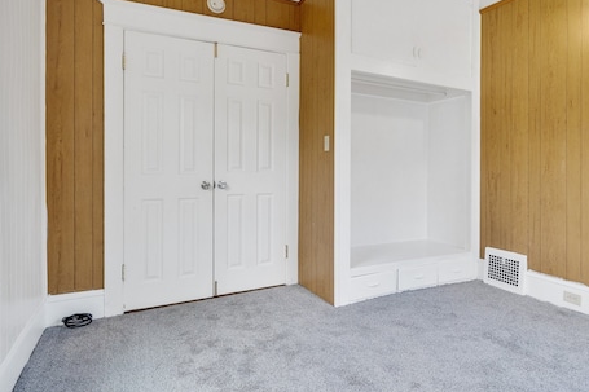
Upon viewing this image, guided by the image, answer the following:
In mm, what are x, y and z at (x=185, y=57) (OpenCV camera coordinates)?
(-851, -1111, 3016)

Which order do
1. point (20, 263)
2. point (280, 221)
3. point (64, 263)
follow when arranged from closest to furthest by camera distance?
point (20, 263), point (64, 263), point (280, 221)

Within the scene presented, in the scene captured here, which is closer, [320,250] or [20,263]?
[20,263]

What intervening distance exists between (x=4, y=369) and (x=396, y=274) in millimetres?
2508

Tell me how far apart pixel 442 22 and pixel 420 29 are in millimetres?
285

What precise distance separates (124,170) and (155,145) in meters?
0.28

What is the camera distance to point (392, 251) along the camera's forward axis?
352 cm

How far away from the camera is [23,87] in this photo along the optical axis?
7.47 ft

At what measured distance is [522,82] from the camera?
2.95 metres

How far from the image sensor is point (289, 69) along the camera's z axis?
335 centimetres

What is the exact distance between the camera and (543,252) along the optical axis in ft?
9.45

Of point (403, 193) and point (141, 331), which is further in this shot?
point (403, 193)

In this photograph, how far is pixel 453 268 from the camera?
3373 millimetres

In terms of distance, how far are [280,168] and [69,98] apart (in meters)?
1.63

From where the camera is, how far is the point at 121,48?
2837 millimetres

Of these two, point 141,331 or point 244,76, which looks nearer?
point 141,331

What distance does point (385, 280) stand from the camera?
3.11 meters

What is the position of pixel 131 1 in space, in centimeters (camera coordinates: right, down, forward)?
(-120, -146, 285)

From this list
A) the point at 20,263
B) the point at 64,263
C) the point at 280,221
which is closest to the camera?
the point at 20,263

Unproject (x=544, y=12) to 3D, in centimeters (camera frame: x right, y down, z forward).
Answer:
(206, -152, 274)

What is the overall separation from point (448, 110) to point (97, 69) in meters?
3.14

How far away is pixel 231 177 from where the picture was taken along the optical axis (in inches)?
127

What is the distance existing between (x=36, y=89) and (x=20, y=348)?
5.02 ft
